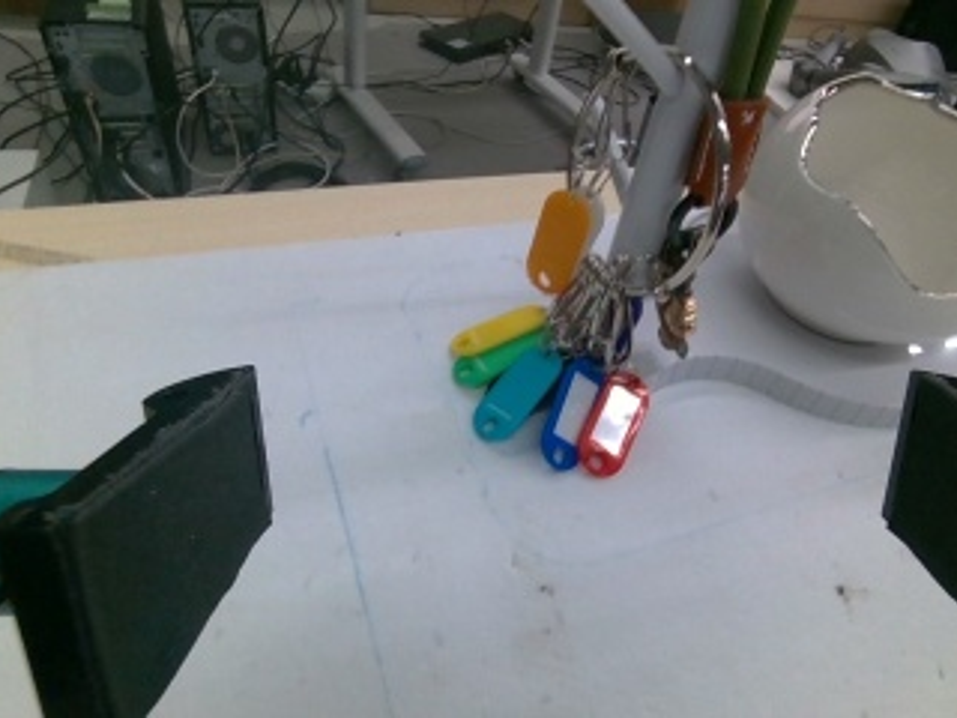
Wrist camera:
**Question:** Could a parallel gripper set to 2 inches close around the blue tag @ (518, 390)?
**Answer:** Yes.

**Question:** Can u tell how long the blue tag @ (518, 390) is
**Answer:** 1.9 inches.

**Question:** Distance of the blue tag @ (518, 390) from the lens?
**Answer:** 10.7 inches.

